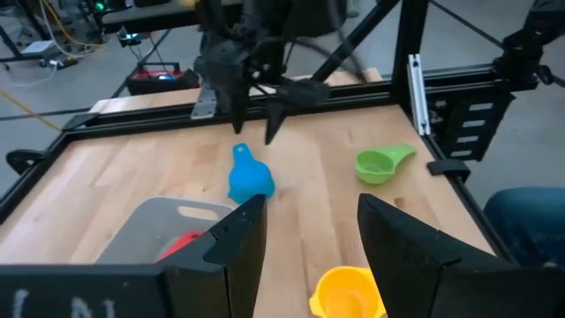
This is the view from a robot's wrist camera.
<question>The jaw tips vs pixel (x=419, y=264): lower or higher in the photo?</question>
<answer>In the photo, the jaw tips appear higher than pixel (x=419, y=264).</answer>
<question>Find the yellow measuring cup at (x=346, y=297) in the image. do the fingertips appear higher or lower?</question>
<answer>The fingertips are higher in the image.</answer>
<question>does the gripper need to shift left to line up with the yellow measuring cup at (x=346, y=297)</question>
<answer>Nope.</answer>
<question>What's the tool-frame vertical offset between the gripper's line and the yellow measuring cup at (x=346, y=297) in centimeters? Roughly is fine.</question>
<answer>The yellow measuring cup at (x=346, y=297) is 19 cm down.</answer>
